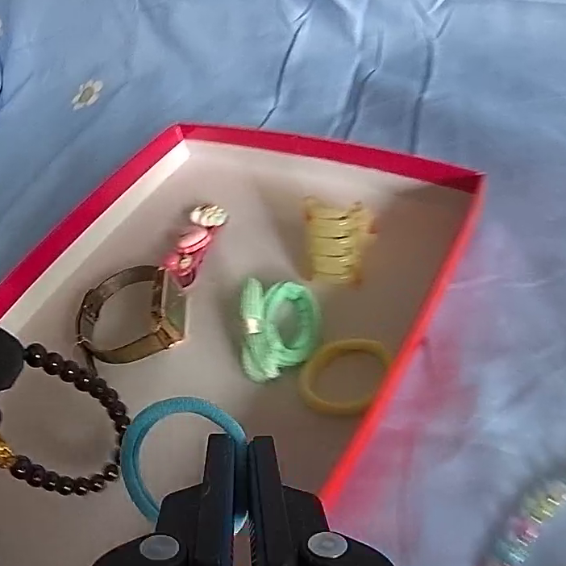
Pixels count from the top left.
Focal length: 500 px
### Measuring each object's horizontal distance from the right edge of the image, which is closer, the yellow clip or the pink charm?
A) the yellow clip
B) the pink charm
A

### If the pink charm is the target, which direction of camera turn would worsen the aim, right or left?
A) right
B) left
A

